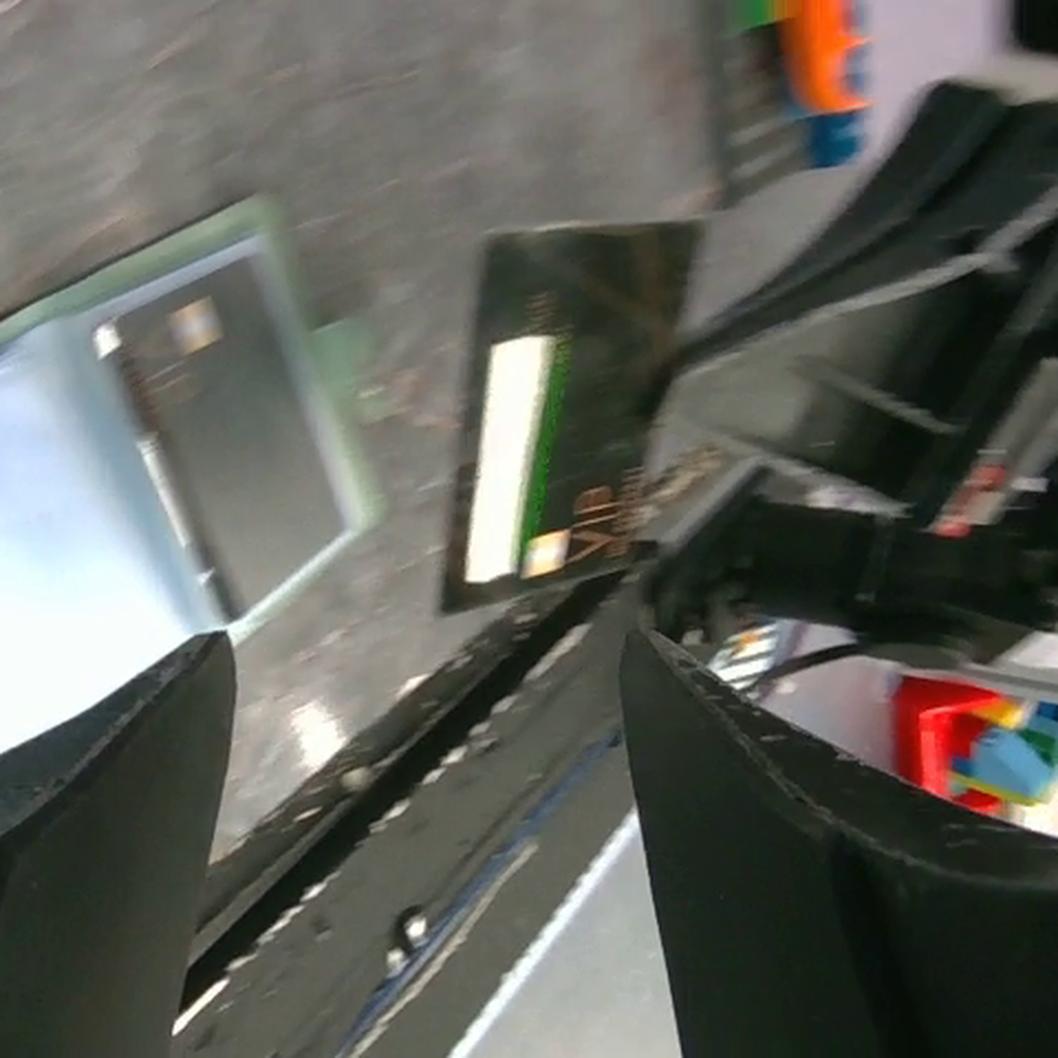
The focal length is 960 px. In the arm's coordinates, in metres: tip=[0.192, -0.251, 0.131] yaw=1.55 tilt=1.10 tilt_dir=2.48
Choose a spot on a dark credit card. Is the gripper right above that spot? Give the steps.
Dark credit card: at (583, 285)
Where the gripper would land: (66, 587)
Offset right in the image ≈ 0.046 m
Offset up in the image ≈ 0.063 m
Image right, in the arm's axes = (cos(yaw), sin(yaw)) = (cos(1.55), sin(1.55)) = (0.021, 1.000)
Image up, in the arm's axes = (-sin(yaw), cos(yaw)) = (-1.000, 0.021)
Move = offset right · image right + offset up · image up = 0.046 · (0.021, 1.000) + 0.063 · (-1.000, 0.021) = (-0.062, 0.047) m
New position = tip + move = (0.192, -0.251) + (-0.062, 0.047) = (0.130, -0.204) m
Distance to move = √((-0.062)² + 0.047²) = 0.078 m
Lined up (within 0.02 m)? 0.078 ≥ 0.02, so no
